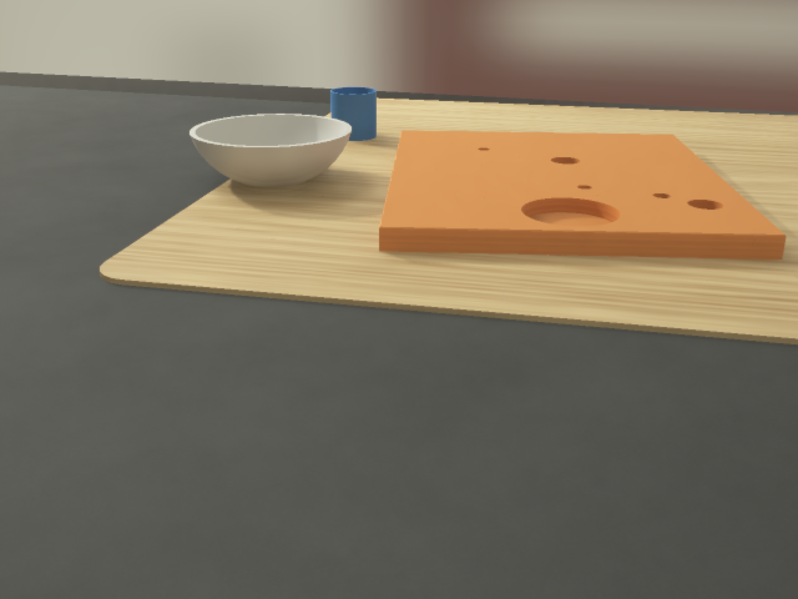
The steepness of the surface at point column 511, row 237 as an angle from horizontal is 89°.
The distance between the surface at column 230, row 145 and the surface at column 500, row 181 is 6 in.
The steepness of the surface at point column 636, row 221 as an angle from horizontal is 0°.
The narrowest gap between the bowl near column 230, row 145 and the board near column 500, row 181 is 1 in.
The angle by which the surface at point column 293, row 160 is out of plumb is 28°.
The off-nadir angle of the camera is 67°.
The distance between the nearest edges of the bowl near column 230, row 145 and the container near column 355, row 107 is 2 in.
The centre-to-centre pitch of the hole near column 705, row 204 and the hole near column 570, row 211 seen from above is 3 in.
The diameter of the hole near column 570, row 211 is 2 in.
